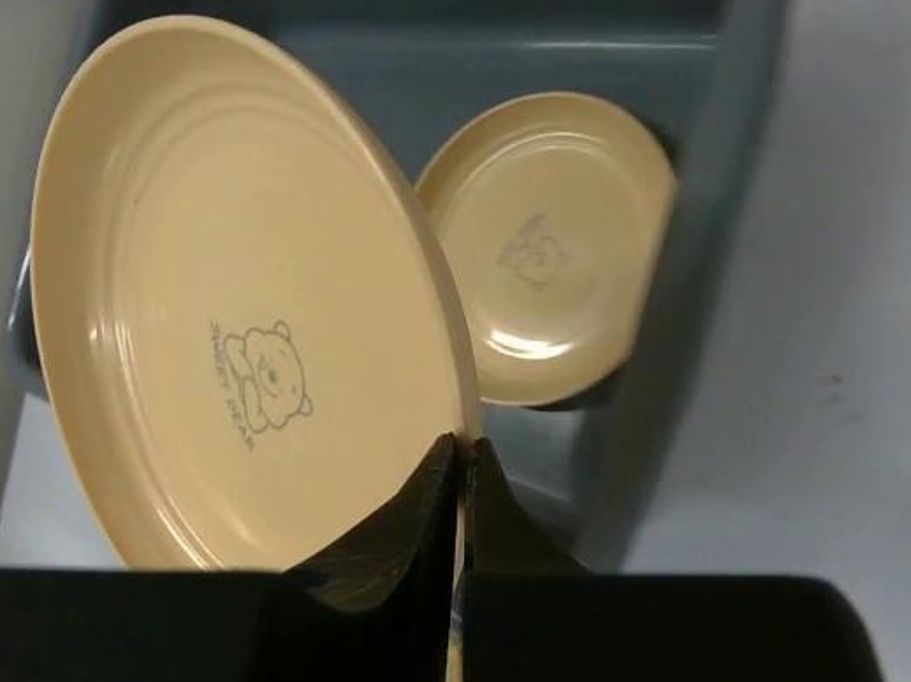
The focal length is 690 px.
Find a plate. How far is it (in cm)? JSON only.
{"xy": [544, 197], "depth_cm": 44.2}
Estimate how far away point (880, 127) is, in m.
0.371
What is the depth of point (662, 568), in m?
0.398
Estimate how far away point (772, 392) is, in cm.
38.1
